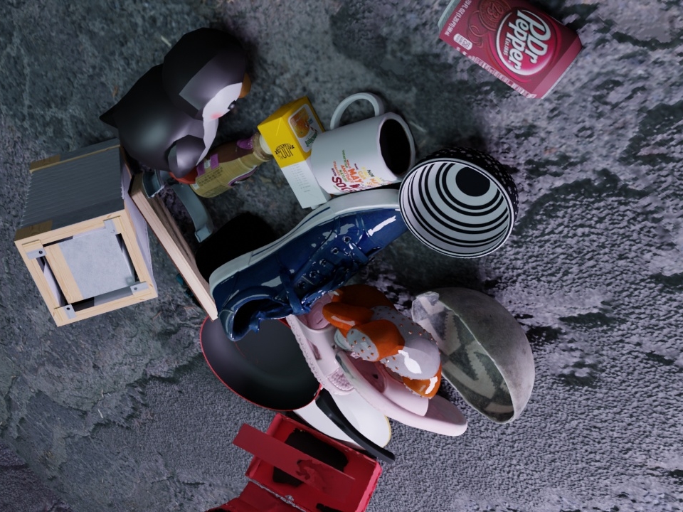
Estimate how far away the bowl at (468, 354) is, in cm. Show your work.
Edges: (439, 288), (511, 421)
Actual size parallel to the image plane: about 18.0 cm
Size in pixels = sqrt((511 - 439)^2 + (421 - 288)^2) = 151 px
Focal length: about 650 px
Depth = focal length * actual size / size in pixels = 650 * 18.0 / 151 = 77.5 cm
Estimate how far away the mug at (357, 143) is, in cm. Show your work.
Edges: (310, 151), (415, 151)
Actual size parallel to the image plane: about 11.8 cm
Size in pixels = 415 - 310 = 105 px
Depth = focal length * actual size / size in pixels = 650 * 11.8 / 105 = 73.0 cm
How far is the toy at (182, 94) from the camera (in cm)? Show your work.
Edges: (130, 156), (243, 46)
Actual size parallel to the image plane: about 19.0 cm
Size in pixels = sqrt((243 - 130)^2 + (156 - 46)^2) = 158 px
Depth = focal length * actual size / size in pixels = 650 * 19.0 / 158 = 78.2 cm
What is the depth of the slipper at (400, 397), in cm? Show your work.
Edges: (337, 361), (466, 429)
Actual size parallel to the image plane: about 19.8 cm
Size in pixels = sqrt((466 - 337)^2 + (429 - 361)^2) = 146 px
Depth = focal length * actual size / size in pixels = 650 * 19.8 / 146 = 88.2 cm
